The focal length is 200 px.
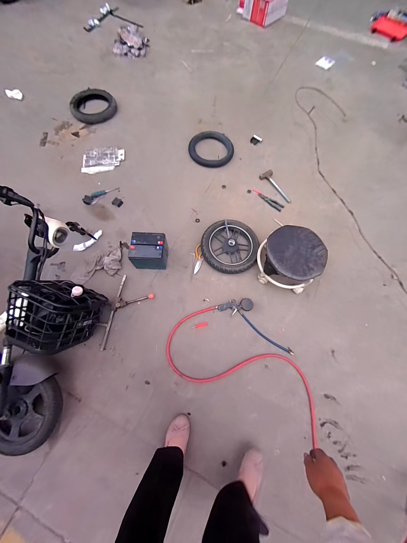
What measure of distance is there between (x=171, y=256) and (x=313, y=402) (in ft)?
3.415

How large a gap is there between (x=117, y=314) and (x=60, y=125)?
5.159 ft

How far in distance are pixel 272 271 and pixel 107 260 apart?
2.960 ft

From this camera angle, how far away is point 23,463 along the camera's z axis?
0.823 metres

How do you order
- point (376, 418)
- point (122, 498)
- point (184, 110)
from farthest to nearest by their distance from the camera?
point (184, 110), point (376, 418), point (122, 498)

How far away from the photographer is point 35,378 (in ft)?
2.664

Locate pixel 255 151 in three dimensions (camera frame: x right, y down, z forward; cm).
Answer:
(39.4, -91.0, 151.5)

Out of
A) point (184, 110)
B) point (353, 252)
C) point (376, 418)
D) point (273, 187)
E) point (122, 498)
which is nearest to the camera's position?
point (122, 498)

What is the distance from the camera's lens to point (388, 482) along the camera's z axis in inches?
33.00

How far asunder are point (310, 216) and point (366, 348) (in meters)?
0.837

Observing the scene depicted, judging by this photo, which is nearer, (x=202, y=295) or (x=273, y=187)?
(x=202, y=295)

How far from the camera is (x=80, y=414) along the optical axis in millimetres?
905

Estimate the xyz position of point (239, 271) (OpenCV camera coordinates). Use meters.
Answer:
(0.206, 0.001, 1.156)

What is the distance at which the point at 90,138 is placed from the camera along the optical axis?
1501mm

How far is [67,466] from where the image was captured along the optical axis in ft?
2.756

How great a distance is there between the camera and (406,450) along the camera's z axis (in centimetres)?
88.7

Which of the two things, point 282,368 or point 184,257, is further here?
point 184,257

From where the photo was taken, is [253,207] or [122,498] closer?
[122,498]

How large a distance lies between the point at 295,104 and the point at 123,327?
222.1cm

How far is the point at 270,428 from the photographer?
0.910m

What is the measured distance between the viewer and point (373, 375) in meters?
0.995

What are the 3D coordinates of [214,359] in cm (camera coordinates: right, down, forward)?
(5.7, 45.1, 102.3)

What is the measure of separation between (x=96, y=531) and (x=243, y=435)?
661 millimetres
